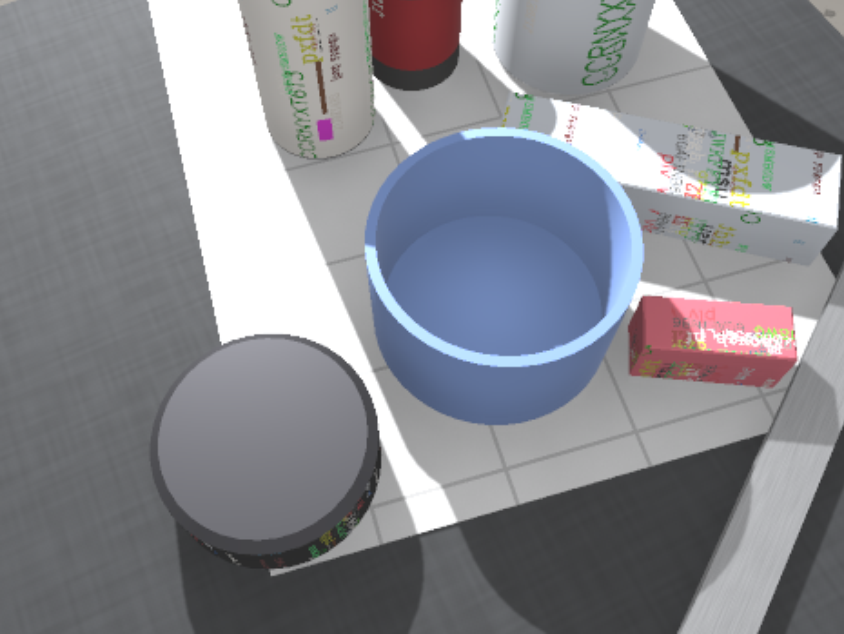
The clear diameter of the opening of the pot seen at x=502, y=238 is 0.094 m.
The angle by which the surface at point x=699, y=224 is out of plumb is 0°.
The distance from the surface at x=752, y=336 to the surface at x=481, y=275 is 0.112 m.
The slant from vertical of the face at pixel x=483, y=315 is 90°.
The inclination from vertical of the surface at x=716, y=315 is 90°.
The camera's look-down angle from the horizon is 64°.
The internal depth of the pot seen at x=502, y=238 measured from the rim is 0.058 m.
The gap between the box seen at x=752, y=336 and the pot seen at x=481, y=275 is 0.007 m.
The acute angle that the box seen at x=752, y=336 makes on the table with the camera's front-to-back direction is 85°.
